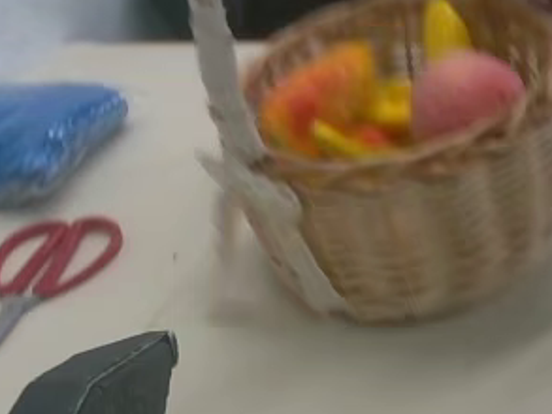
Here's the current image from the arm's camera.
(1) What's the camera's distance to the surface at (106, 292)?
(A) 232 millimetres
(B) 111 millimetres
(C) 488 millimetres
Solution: C
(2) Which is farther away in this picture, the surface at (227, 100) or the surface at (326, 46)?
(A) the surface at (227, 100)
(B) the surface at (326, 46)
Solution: B
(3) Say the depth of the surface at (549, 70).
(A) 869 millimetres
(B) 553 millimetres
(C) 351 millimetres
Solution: C
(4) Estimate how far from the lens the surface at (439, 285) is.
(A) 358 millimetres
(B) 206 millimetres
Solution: A
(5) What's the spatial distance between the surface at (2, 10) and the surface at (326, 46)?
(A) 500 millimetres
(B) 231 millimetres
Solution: A
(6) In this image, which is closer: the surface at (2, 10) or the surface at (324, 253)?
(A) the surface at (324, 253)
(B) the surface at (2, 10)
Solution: A
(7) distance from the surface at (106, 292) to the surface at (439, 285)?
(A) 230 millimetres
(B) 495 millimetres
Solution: A
